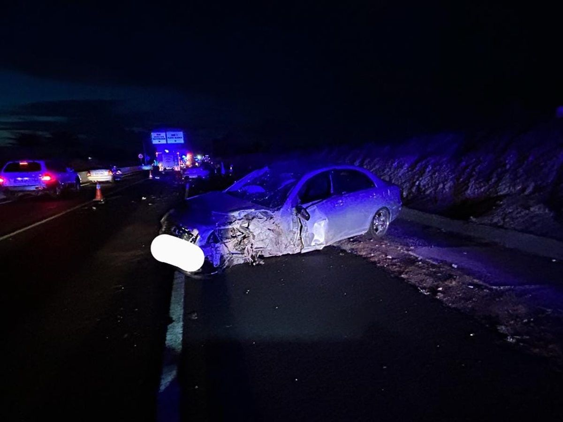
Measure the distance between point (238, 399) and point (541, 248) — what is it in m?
6.05

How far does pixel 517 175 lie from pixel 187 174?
27.8 meters

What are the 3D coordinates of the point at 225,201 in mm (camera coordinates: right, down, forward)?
(-936, -162, 6859)

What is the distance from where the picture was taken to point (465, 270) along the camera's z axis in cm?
609

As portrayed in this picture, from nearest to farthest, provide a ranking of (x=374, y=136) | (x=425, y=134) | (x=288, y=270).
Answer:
(x=288, y=270), (x=425, y=134), (x=374, y=136)

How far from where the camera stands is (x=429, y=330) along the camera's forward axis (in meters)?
4.25

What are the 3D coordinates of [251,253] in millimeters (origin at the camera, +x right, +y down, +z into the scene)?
(-477, 676, 6418)

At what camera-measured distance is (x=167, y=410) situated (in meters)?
3.11

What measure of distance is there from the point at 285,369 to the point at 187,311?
1834 mm

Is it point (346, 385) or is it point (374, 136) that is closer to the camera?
point (346, 385)

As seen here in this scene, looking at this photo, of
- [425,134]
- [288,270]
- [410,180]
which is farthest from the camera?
[425,134]

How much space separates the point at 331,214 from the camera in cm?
710

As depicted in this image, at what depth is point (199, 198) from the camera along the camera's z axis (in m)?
7.40

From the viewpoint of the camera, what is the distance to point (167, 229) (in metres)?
6.21

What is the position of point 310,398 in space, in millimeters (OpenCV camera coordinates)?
(229, 1469, 3186)

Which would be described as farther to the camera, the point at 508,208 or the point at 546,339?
the point at 508,208

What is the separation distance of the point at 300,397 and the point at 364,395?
511 mm

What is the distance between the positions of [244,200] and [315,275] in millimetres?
1736

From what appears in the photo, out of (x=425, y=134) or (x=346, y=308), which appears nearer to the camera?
(x=346, y=308)

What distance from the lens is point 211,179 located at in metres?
25.8

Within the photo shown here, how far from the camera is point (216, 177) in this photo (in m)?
26.2

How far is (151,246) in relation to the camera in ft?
20.4

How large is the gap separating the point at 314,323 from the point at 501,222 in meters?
5.94
